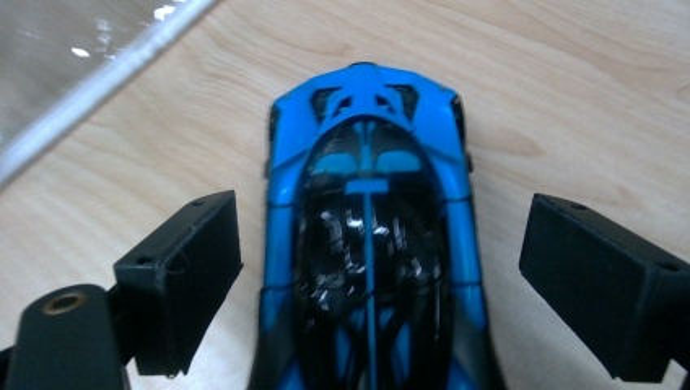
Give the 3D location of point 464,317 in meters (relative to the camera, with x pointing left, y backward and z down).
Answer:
(-0.027, -0.080, 0.028)

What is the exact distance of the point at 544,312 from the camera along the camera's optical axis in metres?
0.114

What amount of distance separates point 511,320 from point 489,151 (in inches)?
2.46

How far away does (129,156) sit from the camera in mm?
148

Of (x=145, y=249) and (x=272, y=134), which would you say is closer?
(x=145, y=249)

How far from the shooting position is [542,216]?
84 millimetres

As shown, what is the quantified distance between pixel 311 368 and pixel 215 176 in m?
0.090

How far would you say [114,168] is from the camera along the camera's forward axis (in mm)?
147

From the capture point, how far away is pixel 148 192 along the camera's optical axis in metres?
0.141

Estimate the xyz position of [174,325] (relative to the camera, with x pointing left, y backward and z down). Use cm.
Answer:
(3.1, -6.4, 2.4)

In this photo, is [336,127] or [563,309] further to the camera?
[336,127]

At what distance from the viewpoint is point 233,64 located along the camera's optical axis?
0.164 m

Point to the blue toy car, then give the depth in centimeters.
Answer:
(370,244), 8.5 centimeters

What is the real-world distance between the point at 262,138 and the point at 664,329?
0.133 m

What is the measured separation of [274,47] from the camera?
0.544ft

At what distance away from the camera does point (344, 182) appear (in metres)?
0.092

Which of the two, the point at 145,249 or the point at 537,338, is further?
the point at 537,338

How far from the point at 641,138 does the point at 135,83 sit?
0.216 m
